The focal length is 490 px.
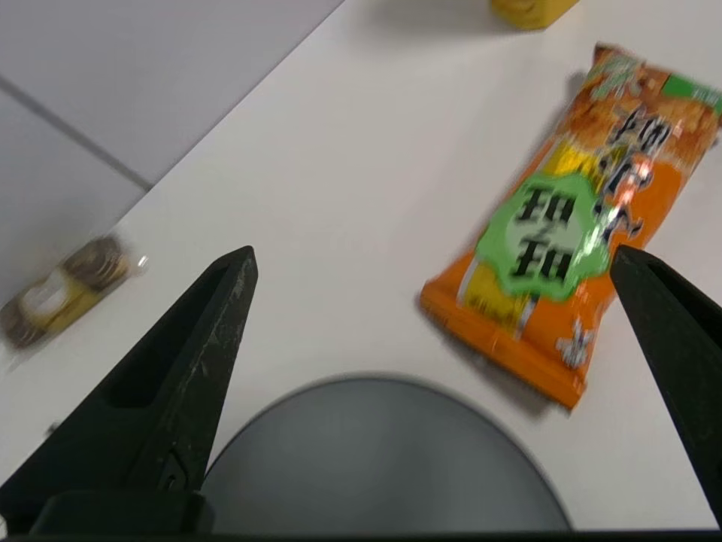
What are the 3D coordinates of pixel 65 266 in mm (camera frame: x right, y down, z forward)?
(-244, -4, 416)

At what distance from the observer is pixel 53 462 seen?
0.07 m

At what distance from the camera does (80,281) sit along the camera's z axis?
0.40 meters

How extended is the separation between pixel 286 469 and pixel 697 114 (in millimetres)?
313

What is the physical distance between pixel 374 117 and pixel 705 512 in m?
0.33

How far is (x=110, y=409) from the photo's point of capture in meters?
0.07

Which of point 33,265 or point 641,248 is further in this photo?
point 33,265

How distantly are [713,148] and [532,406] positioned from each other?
19.7cm

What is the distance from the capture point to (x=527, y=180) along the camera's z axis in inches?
11.13

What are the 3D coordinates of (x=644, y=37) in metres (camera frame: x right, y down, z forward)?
(0.205, -0.168, 0.332)

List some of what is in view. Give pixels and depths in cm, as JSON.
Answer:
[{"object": "small wrapped snack", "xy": [60, 290], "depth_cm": 40.3}]

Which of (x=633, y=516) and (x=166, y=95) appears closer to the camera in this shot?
(x=633, y=516)

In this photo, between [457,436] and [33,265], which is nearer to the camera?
[457,436]

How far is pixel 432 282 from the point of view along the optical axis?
29.6cm

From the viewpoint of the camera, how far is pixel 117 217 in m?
0.43

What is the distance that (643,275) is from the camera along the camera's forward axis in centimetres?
10.2

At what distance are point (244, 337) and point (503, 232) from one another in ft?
0.64

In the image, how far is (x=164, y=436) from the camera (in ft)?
0.24
